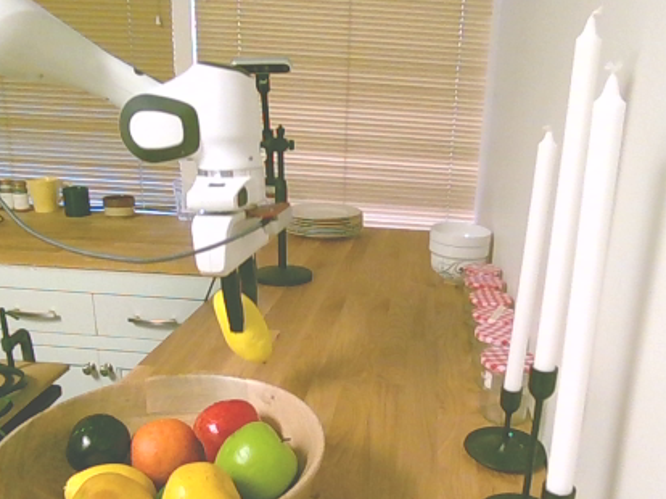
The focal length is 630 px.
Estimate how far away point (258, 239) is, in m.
0.899
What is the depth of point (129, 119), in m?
0.775
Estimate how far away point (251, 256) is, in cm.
89.5
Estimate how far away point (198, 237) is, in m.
0.769
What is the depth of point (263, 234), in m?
0.920
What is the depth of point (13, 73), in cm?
80.3
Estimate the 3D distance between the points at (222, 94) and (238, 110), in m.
0.026
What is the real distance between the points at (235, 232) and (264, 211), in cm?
11.8
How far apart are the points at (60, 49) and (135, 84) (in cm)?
10.0
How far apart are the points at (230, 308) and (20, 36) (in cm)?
41.8
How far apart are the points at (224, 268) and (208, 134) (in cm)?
16.7
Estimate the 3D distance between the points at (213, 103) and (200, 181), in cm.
9.7
